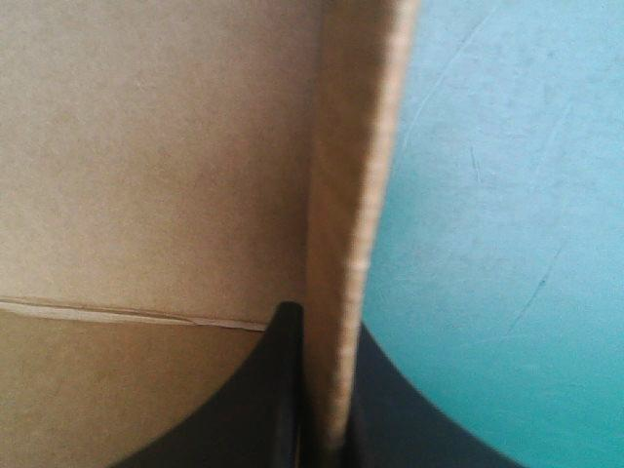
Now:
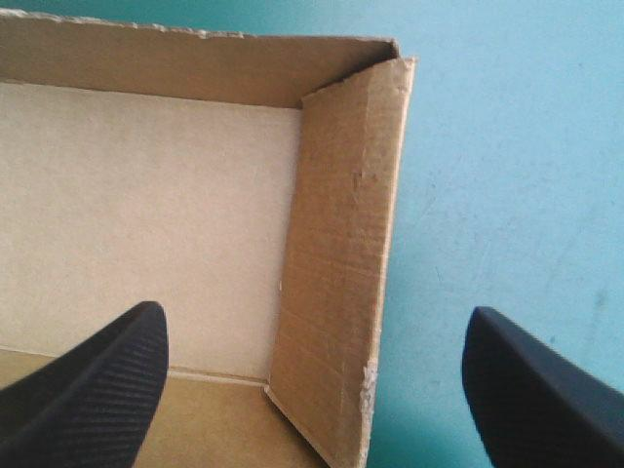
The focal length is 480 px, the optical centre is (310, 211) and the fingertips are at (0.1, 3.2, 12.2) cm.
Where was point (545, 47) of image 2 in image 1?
out of view
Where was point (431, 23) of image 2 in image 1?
out of view
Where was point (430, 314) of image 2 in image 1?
[454, 226]
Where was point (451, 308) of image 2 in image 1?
[489, 217]
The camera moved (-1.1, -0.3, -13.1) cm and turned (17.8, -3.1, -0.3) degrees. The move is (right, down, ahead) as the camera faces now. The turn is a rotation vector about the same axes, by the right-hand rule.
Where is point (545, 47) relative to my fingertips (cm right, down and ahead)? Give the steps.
Same point in image 1: out of view, so can't triangulate
Depth by eye: about 30.3 cm
Right of the camera: about 14.6 cm
Down from the camera: about -10.2 cm
From the fingertips = (right, down, depth) - fingertips = (14.6, -10.2, 30.3) - (0.1, 3.2, 12.2) = (14.5, -13.4, 18.1) cm
Is that point where the fingertips would close? no
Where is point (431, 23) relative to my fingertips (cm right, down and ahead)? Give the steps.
Same point in image 1: out of view, so can't triangulate
Depth by eye: about 30.9 cm
Right of the camera: about 7.7 cm
Down from the camera: about -11.9 cm
From the fingertips = (right, down, depth) - fingertips = (7.7, -11.9, 30.9) - (0.1, 3.2, 12.2) = (7.6, -15.1, 18.7) cm
Is that point where the fingertips would close? no
